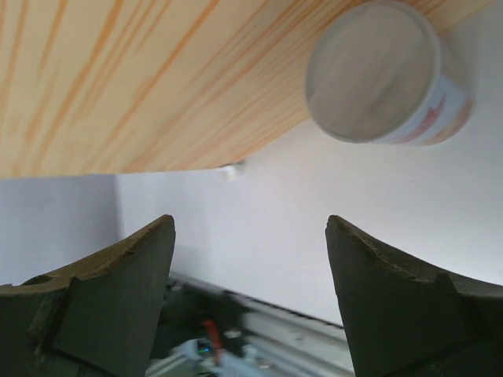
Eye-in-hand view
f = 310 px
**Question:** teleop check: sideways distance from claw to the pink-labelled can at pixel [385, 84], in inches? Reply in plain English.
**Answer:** The side-to-side move that centers the gripper on the pink-labelled can at pixel [385, 84] is 2.5 inches right.

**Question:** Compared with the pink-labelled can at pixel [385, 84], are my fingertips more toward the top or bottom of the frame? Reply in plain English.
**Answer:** The fingertips are closer to the bottom edge than the pink-labelled can at pixel [385, 84].

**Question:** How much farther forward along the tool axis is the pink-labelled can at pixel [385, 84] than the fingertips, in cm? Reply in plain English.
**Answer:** The remaining forward travel before the fingers are even with the pink-labelled can at pixel [385, 84] is 4.7 centimetres.

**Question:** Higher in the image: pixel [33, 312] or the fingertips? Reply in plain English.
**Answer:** In the image, the fingertips appear higher than pixel [33, 312].

